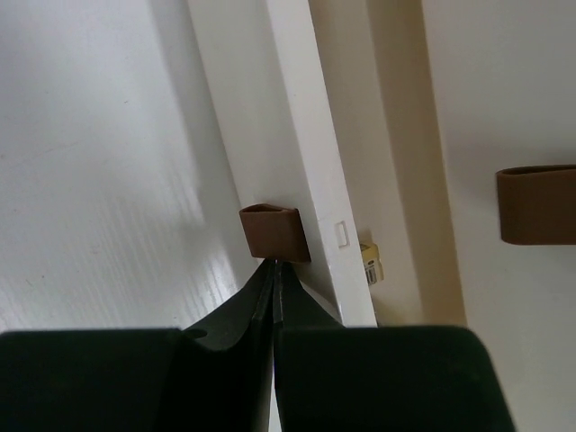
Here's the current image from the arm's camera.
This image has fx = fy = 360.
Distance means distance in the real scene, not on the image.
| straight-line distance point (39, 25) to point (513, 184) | 17.5 cm |
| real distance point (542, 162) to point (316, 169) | 6.4 cm |
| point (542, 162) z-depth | 9.8 cm |
